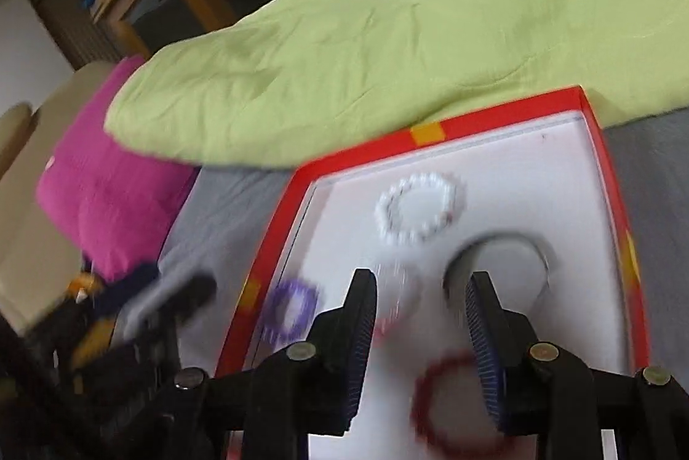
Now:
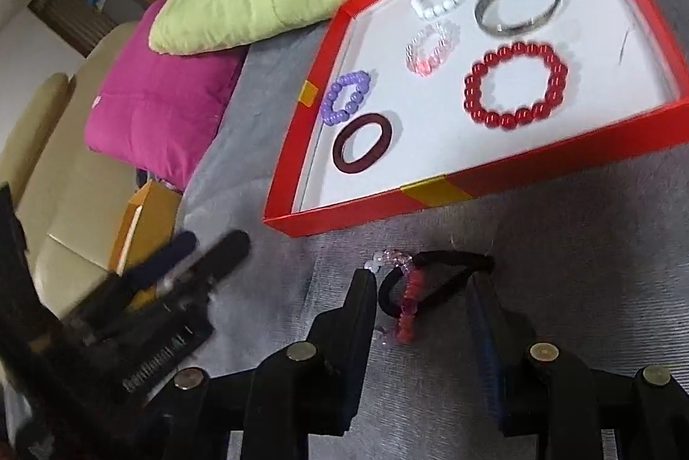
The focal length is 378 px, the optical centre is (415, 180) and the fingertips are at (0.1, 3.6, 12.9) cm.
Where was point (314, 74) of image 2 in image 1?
[259, 263]
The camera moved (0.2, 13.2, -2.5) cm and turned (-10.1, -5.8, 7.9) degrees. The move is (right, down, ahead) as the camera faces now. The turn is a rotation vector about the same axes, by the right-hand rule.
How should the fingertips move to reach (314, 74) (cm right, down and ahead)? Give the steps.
In image 1: (259, 263)
Lens distortion: too large to triangulate
Depth ~ 33.3 cm
Right of the camera ~ -9.4 cm
Down from the camera ~ -9.9 cm
From the fingertips = (right, down, depth) - fingertips = (-9.4, -9.9, 33.3) - (0.1, 3.6, 12.9) = (-9.5, -13.5, 20.4) cm
Between the fingers? no
